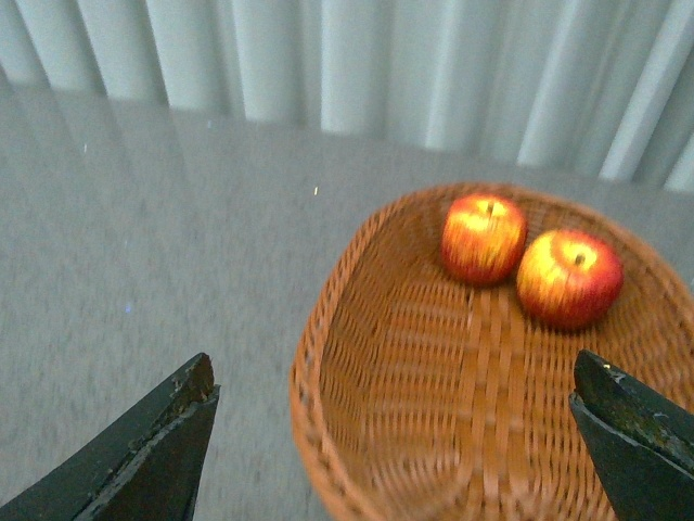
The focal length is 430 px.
- From the camera's view, which side of the apple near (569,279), right or left, is farther from the gripper? Answer in JSON.
- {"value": "right"}
- Dragging the apple to the right in the image: toward the centre or away from the centre? Answer in JSON.
- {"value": "away from the centre"}
